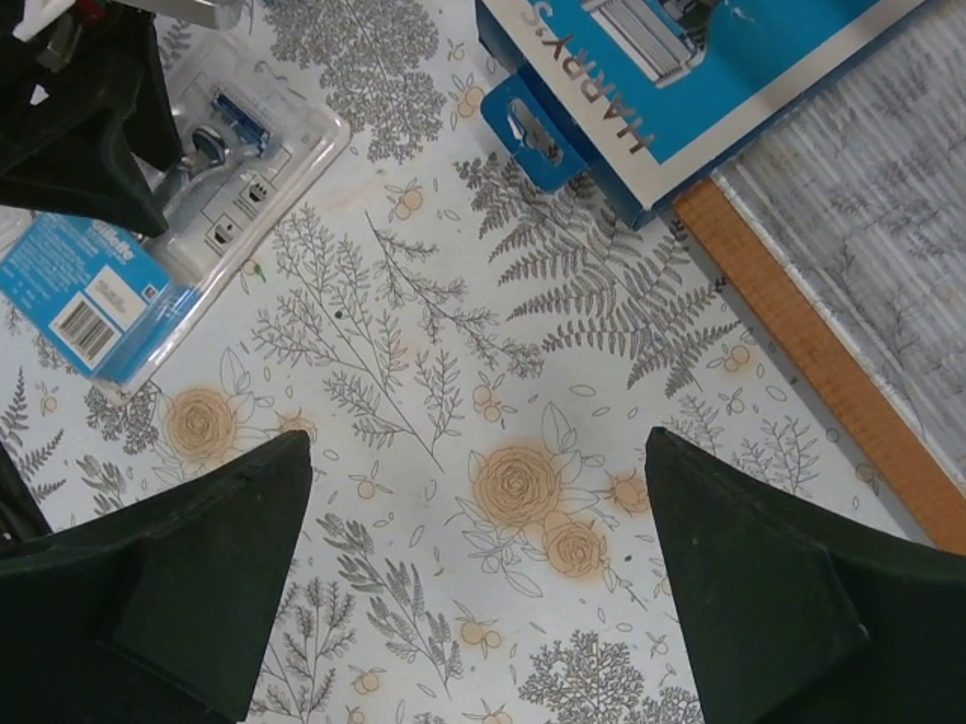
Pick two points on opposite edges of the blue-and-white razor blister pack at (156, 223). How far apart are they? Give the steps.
Physical size ≈ 18.1 cm
Endpoints: (50, 340), (285, 83)
Apparent size = √((285 - 50)² + (340 - 83)²) = 348 px
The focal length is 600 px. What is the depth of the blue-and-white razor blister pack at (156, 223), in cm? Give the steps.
Distance = focal length · physical size / apparent size = 600 · 18.1 / 348 = 31.2 cm
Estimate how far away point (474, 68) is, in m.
0.297
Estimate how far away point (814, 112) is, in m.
0.275
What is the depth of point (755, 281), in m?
0.257
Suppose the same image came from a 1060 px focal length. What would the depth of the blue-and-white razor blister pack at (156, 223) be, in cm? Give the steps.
Distance = focal length · physical size / apparent size = 1060 · 18.1 / 348 = 55.1 cm
